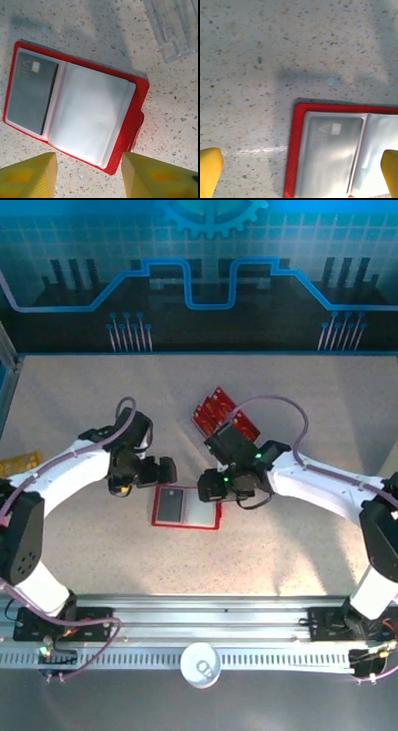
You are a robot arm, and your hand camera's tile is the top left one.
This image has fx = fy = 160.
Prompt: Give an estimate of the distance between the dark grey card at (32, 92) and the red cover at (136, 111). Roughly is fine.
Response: Straight-line distance, the dark grey card at (32, 92) to the red cover at (136, 111): 115 mm.

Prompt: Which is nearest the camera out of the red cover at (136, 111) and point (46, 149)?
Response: Depth-wise, of the red cover at (136, 111) and point (46, 149), the nearer is the red cover at (136, 111).

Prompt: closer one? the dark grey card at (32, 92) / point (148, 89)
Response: Of the dark grey card at (32, 92) and point (148, 89), the camera is closer to point (148, 89).

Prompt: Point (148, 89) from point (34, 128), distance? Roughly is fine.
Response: Between point (148, 89) and point (34, 128), the distance is 133 mm.

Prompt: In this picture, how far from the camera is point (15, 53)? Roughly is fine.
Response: From where the picture was taken, point (15, 53) is about 184 mm away.

